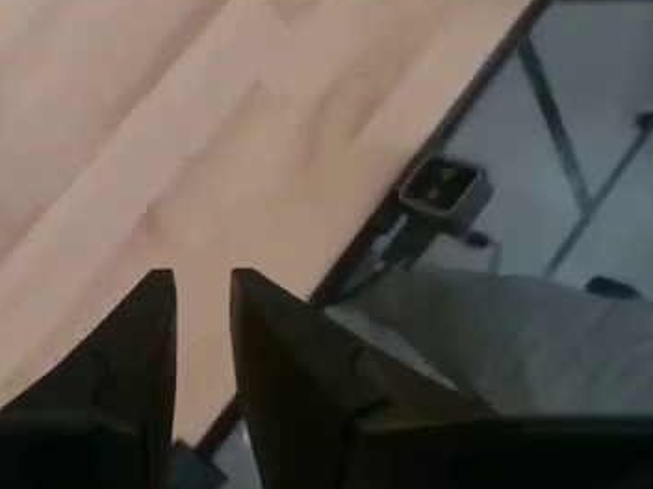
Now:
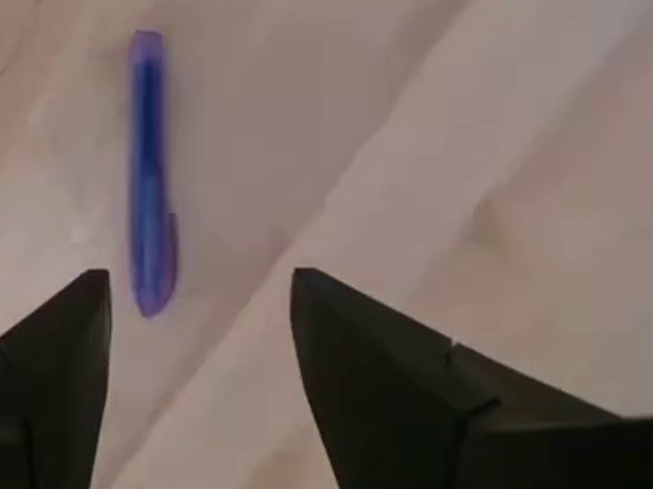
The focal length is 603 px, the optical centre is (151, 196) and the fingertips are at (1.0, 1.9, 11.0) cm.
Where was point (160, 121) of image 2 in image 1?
out of view
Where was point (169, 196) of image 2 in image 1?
out of view
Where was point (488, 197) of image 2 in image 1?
[155, 200]
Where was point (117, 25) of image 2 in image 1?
out of view
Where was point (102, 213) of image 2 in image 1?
out of view
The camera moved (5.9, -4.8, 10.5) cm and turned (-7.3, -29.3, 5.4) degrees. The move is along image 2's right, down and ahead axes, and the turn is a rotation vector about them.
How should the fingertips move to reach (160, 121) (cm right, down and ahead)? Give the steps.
Match in image 1: out of view, so can't triangulate
Depth by eye ~ 17.9 cm
Right of the camera = (x - centre x) * depth / focal length = (160 - 151) * 17.9 / 603 = 0.3 cm
Down from the camera = (y - centre y) * depth / focal length = (121 - 196) * 17.9 / 603 = -2.2 cm
From the fingertips = (right, down, depth) - fingertips = (0.3, -2.2, 17.9) - (1.0, 1.9, 11.0) = (-0.7, -4.1, 6.9) cm
Between the fingers? no
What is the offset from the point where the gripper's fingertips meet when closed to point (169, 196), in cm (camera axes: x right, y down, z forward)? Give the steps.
Match in image 1: out of view, so can't triangulate
Depth by eye ~ 18.9 cm
Right of the camera = (x - centre x) * depth / focal length = (169 - 151) * 18.9 / 603 = 0.6 cm
Down from the camera = (y - centre y) * depth / focal length = (196 - 196) * 18.9 / 603 = 0.0 cm
From the fingertips = (right, down, depth) - fingertips = (0.6, 0.0, 18.9) - (1.0, 1.9, 11.0) = (-0.4, -1.9, 7.9) cm
Between the fingers? no
